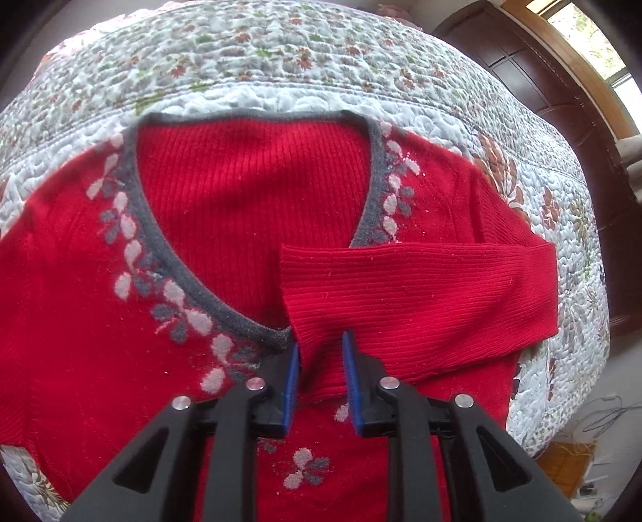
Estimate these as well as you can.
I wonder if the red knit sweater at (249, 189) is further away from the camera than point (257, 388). Yes.
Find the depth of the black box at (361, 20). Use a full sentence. I don't see any black box in this image.
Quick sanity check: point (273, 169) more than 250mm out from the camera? No.
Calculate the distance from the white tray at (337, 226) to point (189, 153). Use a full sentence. This image doesn't seem to have a white tray in it.
